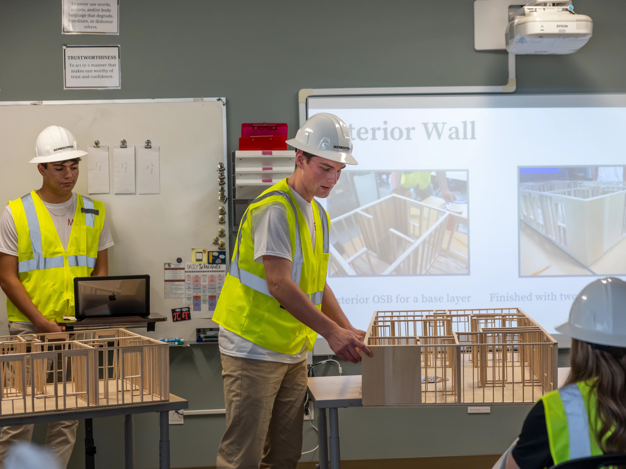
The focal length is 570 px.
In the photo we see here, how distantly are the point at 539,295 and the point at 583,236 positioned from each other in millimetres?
444

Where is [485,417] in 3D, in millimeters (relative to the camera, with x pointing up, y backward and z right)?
(-1105, -3440, 1038)

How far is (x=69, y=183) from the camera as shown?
115 inches

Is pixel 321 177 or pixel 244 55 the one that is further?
pixel 244 55

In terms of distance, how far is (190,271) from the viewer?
10.7 feet

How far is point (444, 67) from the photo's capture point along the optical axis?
132 inches

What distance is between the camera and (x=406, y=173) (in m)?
3.37

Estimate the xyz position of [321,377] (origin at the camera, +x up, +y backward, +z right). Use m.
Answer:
(-0.60, -2.38, 0.04)

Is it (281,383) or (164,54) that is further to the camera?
(164,54)

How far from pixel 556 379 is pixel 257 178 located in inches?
70.1

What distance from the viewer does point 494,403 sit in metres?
1.90

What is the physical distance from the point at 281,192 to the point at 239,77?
1.43m

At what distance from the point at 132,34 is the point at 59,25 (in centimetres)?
41

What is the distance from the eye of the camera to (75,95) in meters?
3.21

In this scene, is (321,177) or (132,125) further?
(132,125)

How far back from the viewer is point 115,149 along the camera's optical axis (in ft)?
10.5

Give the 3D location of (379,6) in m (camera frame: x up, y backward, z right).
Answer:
(1.34, -3.33, 0.39)

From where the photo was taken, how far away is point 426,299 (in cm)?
337

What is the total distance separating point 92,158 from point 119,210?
34cm

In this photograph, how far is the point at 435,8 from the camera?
3.35m

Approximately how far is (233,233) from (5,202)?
1.29 meters
